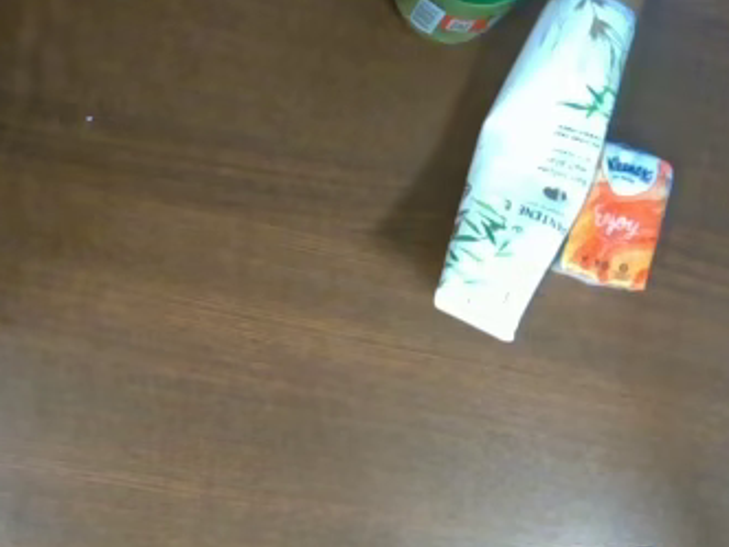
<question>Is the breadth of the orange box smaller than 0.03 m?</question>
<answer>Nope</answer>
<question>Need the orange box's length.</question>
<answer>0.078 m</answer>
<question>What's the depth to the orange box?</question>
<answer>0.400 m</answer>
